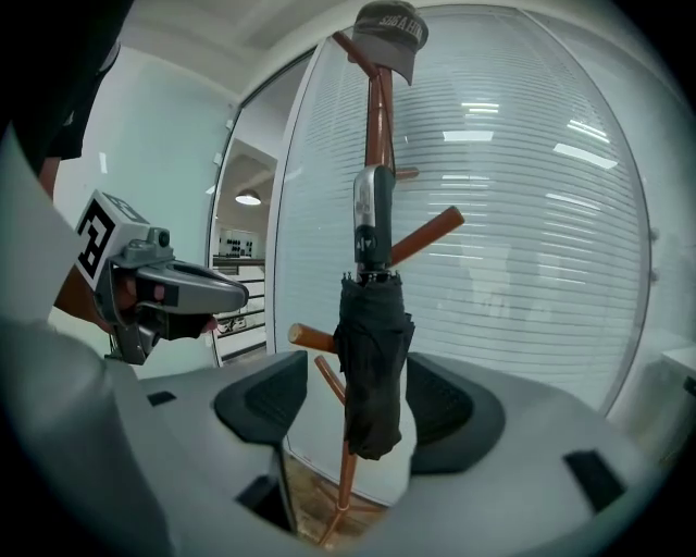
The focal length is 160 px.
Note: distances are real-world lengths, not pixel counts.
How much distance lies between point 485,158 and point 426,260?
0.24m

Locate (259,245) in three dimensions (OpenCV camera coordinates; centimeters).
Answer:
(-307.5, -103.1, 509.3)

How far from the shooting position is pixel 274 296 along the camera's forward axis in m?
0.51

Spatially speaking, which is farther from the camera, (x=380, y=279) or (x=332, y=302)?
(x=332, y=302)

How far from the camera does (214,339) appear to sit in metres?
0.98

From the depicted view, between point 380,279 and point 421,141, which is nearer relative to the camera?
point 380,279

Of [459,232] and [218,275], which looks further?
[459,232]

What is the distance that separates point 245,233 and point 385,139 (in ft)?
18.80

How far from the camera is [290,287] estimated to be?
1.577 feet

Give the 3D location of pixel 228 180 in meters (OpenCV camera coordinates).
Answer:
(-2.881, -2.275, 3.044)

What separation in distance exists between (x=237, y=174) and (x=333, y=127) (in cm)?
425.1

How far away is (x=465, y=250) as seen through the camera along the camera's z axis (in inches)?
10.43

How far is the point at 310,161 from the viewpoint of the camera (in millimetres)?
437

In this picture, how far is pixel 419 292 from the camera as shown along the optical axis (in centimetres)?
31.2

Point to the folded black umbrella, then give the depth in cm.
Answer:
(370, 360), 10.2 cm

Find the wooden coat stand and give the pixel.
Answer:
(375, 114)

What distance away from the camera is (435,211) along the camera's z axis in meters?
0.29

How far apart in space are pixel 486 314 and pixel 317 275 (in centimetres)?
39.5

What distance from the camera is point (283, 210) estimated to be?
1.596 ft
